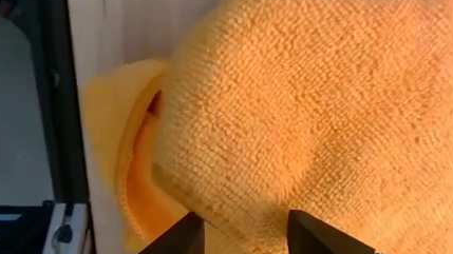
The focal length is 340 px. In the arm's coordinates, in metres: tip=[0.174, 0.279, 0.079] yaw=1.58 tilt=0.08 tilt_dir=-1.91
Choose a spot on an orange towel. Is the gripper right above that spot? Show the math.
Orange towel: pixel (318, 134)
Going straight down, the gripper lands at: (252, 224)
Offset right in the image ~ 0.021 m
Offset up in the image ~ 0.026 m
Image right, in the arm's axes = (cos(yaw), sin(yaw)) = (cos(1.58), sin(1.58)) = (-0.009, 1.000)
Image up, in the arm's axes = (-sin(yaw), cos(yaw)) = (-1.000, -0.009)
Move = offset right * image right + offset up * image up = 0.021 * (-0.009, 1.000) + 0.026 * (-1.000, -0.009) = (-0.026, 0.021) m
Goal = tip + move = (0.174, 0.279) + (-0.026, 0.021) = (0.148, 0.300) m
Length of the move = sqrt((-0.026)**2 + 0.021**2) = 0.033 m
Lined up (within 0.02 m)? 0.033 >= 0.02, so no
